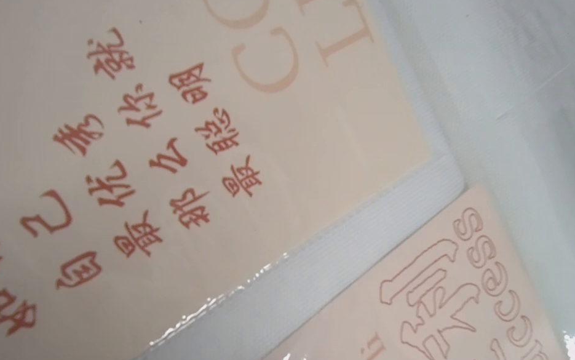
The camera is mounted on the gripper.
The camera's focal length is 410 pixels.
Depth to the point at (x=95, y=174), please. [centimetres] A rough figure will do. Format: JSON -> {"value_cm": 9}
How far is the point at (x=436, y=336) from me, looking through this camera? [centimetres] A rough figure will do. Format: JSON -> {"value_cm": 14}
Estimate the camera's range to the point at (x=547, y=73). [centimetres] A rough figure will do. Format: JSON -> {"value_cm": 20}
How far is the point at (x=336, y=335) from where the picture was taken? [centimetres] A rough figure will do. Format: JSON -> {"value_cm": 12}
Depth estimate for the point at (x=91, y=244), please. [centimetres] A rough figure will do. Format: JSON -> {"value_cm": 9}
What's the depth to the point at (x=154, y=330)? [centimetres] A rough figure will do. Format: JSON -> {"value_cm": 10}
